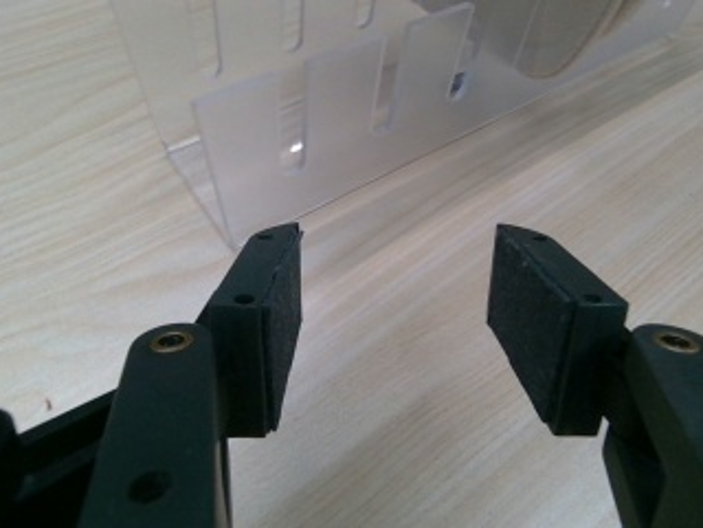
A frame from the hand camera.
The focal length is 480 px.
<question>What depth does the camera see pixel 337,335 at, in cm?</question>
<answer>16.7</answer>
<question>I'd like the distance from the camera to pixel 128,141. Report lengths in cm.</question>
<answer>21.6</answer>
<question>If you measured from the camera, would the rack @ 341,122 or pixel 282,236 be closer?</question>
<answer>pixel 282,236</answer>
